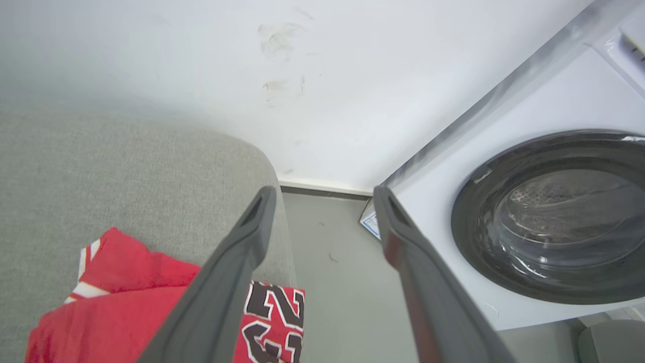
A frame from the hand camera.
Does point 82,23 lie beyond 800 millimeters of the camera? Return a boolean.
false
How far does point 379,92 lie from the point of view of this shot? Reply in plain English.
Relative to the camera, point 379,92 sits at a depth of 573 millimeters.
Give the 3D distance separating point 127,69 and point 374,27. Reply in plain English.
The Euclidean distance from point 127,69 to point 374,27 measures 442 millimeters.
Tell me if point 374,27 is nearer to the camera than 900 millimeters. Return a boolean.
true
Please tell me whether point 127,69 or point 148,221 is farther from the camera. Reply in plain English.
Of point 127,69 and point 148,221, the one with the larger depth is point 127,69.
